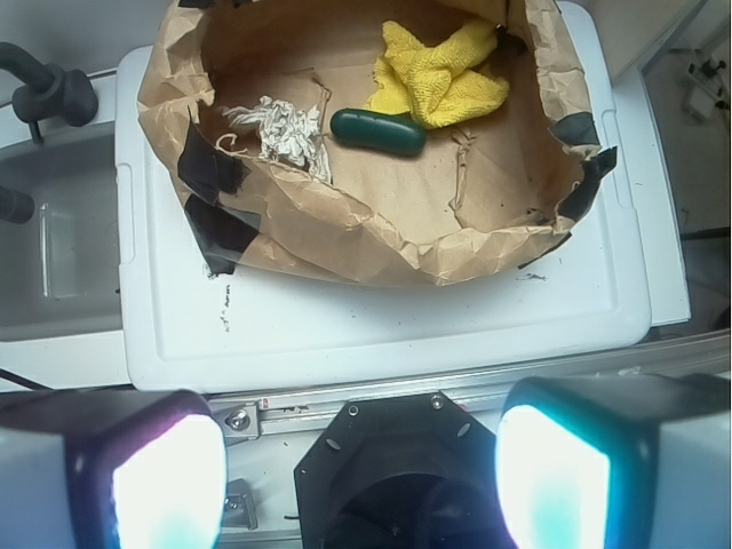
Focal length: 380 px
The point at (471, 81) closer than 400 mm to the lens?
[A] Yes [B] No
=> A
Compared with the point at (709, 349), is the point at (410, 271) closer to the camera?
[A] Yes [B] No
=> A
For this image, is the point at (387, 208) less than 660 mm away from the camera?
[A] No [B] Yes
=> B
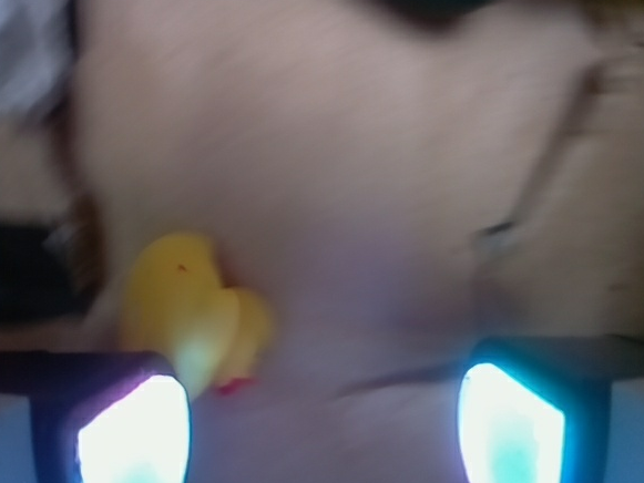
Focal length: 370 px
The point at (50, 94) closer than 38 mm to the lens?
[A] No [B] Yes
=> A
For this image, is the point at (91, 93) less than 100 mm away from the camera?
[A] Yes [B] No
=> A
